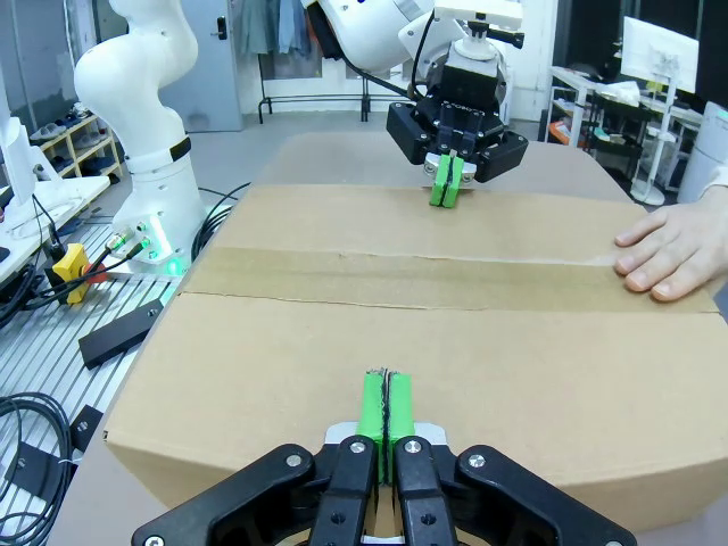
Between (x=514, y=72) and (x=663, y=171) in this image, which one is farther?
(x=514, y=72)

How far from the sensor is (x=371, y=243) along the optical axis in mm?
263

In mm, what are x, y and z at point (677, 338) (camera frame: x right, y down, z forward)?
(166, 30, 174)

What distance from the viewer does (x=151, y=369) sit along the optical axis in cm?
17.9

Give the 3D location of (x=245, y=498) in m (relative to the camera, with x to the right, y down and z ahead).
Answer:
(-0.028, 0.051, 0.085)

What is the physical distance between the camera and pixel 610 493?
0.130m

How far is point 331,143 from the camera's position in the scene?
70.4 cm

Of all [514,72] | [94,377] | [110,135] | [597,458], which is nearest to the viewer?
[597,458]

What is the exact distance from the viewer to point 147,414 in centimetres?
15.3

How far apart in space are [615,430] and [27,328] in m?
0.806

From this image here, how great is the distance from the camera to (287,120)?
145.84 inches

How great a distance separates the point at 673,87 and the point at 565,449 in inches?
122.97

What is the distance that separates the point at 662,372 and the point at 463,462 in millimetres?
132

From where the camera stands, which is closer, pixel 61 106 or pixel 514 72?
pixel 61 106

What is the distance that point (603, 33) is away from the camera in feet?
9.258

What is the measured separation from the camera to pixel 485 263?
245mm

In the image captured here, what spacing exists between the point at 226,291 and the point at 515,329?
158mm
